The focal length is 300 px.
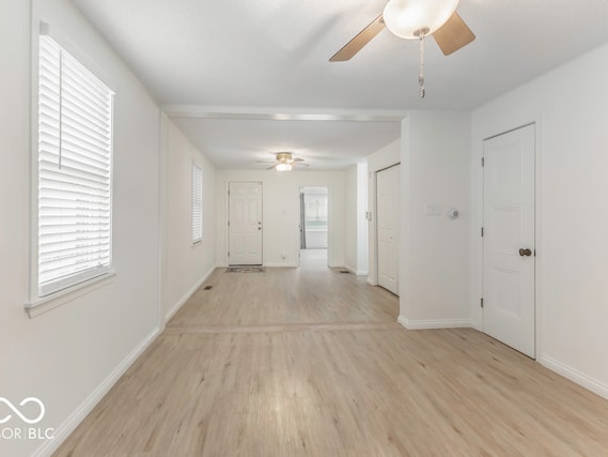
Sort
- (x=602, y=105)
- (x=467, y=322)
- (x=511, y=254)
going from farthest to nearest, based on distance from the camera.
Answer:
(x=467, y=322)
(x=511, y=254)
(x=602, y=105)

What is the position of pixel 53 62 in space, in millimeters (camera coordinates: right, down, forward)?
(-1320, -874, 1566)

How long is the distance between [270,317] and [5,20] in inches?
128

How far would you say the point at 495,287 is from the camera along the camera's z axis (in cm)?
314

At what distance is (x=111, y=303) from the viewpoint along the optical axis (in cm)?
217

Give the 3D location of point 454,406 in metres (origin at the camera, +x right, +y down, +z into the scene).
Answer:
(0.98, 1.15, 1.98)

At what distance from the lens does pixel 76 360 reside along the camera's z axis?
1742mm

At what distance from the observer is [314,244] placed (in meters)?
12.3

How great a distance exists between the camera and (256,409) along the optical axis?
193 cm

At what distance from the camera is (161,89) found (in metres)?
2.80

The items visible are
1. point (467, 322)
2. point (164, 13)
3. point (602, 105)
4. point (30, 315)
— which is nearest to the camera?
point (30, 315)

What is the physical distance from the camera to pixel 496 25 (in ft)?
6.25

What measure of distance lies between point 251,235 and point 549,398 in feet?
20.3

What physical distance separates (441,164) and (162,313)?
11.4 feet

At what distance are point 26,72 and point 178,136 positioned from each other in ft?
8.70

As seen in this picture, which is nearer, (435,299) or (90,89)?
(90,89)

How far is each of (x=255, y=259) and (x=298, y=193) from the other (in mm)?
1944

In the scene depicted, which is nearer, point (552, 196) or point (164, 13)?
point (164, 13)

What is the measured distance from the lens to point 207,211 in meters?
6.18

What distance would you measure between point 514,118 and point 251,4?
256 cm

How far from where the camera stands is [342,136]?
4.29m

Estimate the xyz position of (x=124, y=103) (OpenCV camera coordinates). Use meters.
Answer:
(-1.42, -0.99, 2.36)
